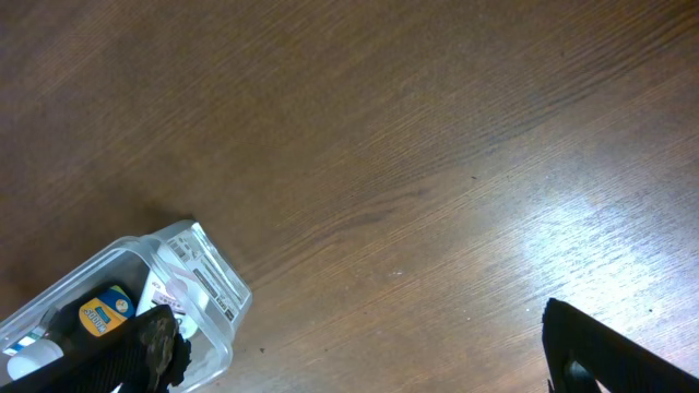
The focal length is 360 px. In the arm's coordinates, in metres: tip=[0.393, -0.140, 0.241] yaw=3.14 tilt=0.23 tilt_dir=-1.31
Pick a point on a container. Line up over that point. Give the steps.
Container: pixel (176, 252)
Spot straight below the gripper: (363, 178)
Error right in the image ≈ -0.157 m
Error up in the image ≈ -0.056 m
Image right, in the arm's axes = (cos(yaw), sin(yaw)) = (cos(3.14), sin(3.14)) = (-1.000, 0.002)
Image up, in the arm's axes = (-sin(yaw), cos(yaw)) = (-0.002, -1.000)
Move = error right × image right + error up × image up = -0.157 × (-1.000, 0.002) + (-0.056) × (-0.002, -1.000) = (0.157, 0.056) m
Target = tip + move = (0.393, -0.140) + (0.157, 0.056) = (0.550, -0.084) m
Length of the move = √(0.157² + 0.056²) = 0.167 m
Lined up before moving (within 0.02 m)? 0.167 ≥ 0.02, so no
